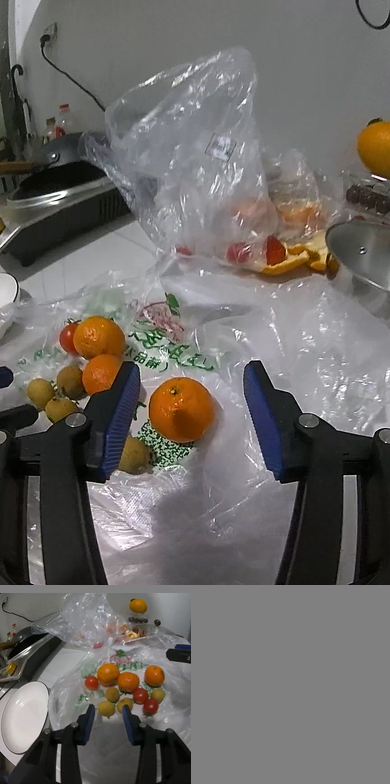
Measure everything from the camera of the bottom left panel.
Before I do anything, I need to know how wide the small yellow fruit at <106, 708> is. 2.7 centimetres
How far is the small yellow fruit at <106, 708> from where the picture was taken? 13.6 centimetres
